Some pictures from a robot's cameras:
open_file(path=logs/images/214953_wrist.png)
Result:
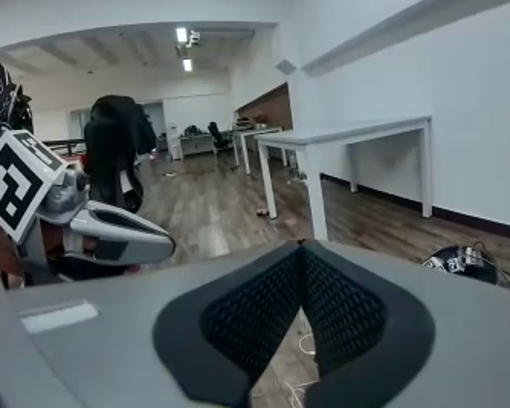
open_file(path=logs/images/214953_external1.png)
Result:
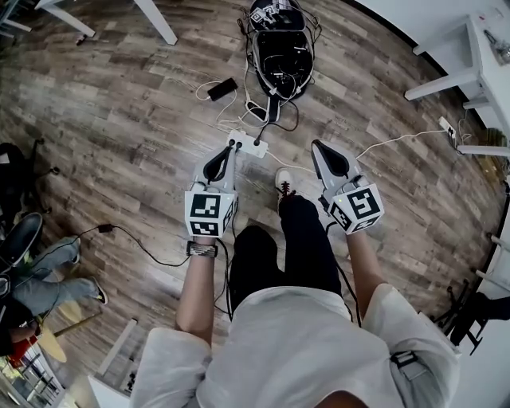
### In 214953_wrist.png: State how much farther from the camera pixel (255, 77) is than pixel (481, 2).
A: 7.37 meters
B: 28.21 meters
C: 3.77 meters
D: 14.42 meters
C

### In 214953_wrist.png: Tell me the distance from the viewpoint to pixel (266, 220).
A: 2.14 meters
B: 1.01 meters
A

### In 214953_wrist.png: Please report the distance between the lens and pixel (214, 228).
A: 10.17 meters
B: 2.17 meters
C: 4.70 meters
B

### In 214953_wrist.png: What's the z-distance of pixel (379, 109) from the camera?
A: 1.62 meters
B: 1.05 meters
A

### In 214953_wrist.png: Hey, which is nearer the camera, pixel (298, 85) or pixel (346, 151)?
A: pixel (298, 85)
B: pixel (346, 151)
B

